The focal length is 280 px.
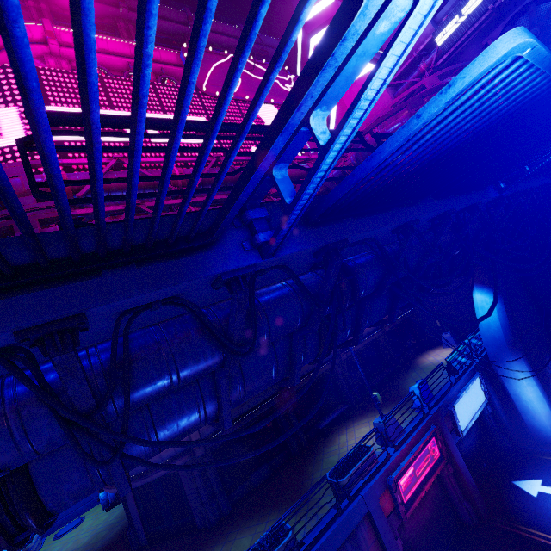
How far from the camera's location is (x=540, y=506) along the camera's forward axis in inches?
461

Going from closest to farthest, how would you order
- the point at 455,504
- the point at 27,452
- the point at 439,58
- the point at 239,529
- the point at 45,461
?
the point at 27,452
the point at 45,461
the point at 239,529
the point at 455,504
the point at 439,58

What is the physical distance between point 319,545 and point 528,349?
15674 millimetres

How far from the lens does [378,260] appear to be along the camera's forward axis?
5.60 m

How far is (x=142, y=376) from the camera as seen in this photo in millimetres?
2973

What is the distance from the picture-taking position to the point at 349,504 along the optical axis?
377 inches

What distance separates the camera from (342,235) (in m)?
3.67

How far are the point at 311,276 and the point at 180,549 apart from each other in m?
14.2

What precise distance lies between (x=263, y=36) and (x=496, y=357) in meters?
32.4

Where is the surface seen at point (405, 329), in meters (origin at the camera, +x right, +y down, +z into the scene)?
(11.13, 4.62, 23.67)

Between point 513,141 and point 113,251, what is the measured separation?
16.7ft

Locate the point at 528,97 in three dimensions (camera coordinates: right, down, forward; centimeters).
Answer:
(237, -167, 258)

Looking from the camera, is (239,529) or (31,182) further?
(239,529)

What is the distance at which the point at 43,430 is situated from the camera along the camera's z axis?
249cm

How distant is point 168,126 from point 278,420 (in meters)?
15.8

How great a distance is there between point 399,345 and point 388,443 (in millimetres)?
11751

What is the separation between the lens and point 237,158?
1639cm

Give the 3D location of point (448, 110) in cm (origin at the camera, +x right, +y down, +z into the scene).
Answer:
(134, -127, 213)

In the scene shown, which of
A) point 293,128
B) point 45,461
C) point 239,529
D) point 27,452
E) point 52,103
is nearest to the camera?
point 293,128

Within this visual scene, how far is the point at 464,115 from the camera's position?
233cm

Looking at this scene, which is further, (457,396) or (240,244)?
(457,396)

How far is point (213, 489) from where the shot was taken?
12844mm

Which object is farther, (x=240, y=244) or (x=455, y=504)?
(x=455, y=504)
